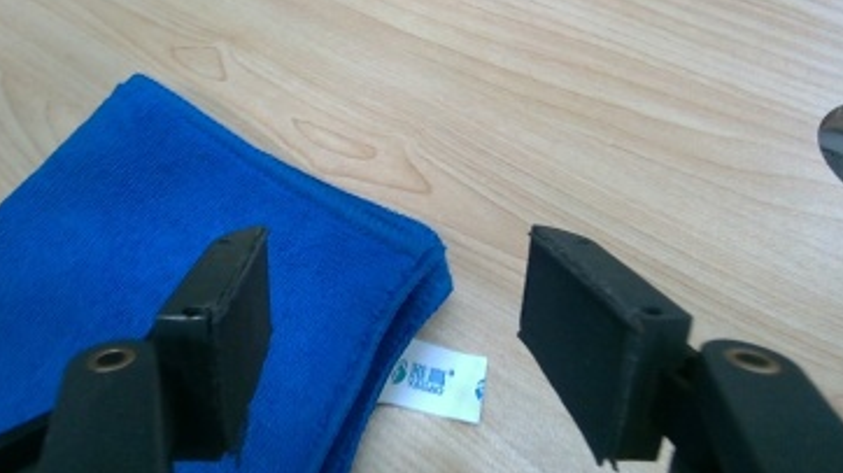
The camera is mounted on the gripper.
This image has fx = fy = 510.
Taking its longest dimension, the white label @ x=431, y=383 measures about 29 mm.
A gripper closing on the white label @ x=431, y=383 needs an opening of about 20 mm.
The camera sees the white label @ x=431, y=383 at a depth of 155 mm.
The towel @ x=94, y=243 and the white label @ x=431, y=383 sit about 124 mm from each other.
